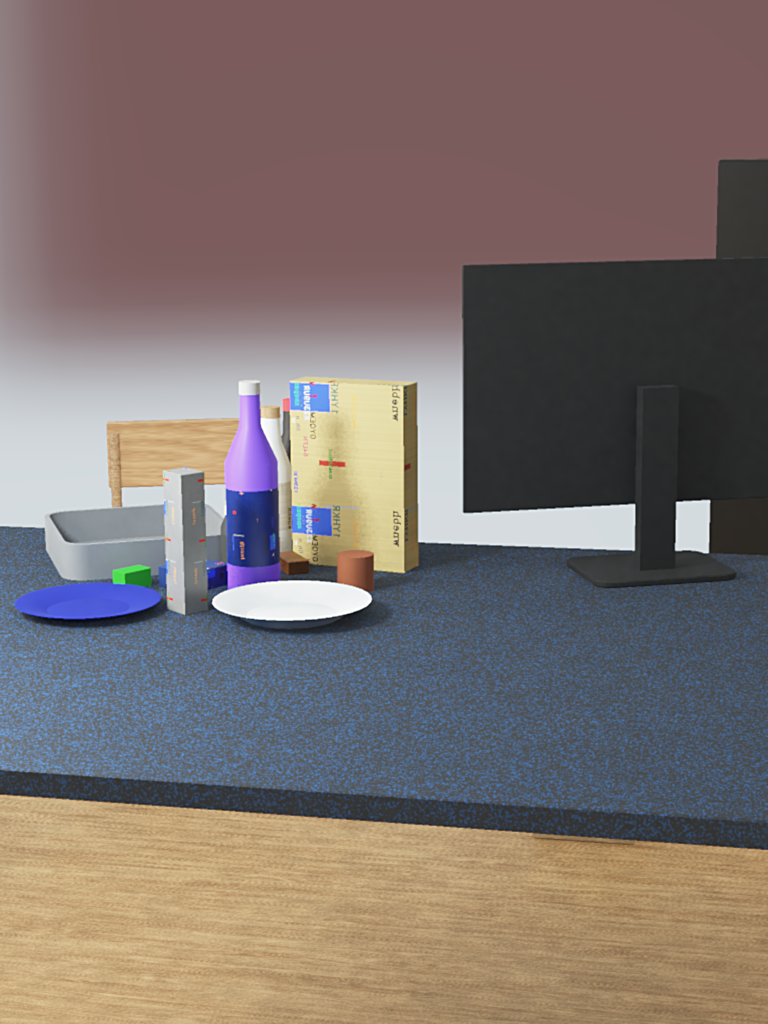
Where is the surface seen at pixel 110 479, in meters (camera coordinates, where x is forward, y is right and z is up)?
(4.964, -0.727, 0.086)

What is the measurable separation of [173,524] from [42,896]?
1.710 metres

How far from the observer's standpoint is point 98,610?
8.431 ft

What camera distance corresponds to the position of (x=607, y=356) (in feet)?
8.848

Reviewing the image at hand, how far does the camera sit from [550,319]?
2.667 m

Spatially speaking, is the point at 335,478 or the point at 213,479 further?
the point at 213,479

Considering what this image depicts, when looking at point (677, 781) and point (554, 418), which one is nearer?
point (677, 781)

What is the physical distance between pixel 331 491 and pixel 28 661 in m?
0.637

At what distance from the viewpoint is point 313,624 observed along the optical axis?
2.475 m

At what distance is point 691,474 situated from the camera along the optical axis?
2.761 meters

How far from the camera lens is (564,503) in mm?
2726

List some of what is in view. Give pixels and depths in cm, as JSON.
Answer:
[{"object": "bin", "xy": [112, 530], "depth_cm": 302.5}]

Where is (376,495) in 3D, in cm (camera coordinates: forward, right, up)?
(278.1, -1.1, 2.5)

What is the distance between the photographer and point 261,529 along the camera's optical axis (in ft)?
8.695

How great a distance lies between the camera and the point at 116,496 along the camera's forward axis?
4.961 m

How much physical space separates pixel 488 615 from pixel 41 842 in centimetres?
208.2

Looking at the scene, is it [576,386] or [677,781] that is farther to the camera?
[576,386]

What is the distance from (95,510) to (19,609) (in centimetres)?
49.9
